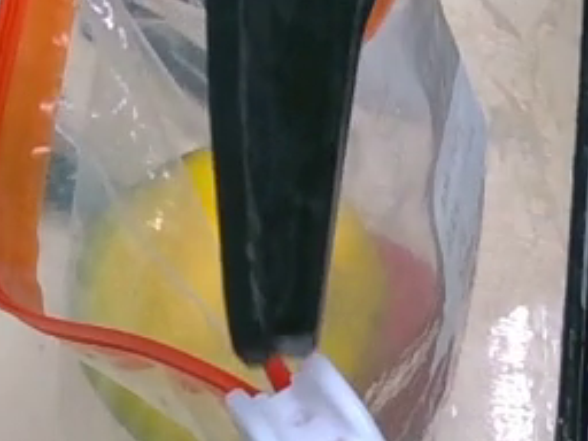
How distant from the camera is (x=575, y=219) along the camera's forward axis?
16.99 inches

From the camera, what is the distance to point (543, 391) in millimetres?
395

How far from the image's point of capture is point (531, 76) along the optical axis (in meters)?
0.46

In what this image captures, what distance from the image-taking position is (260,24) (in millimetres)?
76

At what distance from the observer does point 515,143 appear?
44.5cm
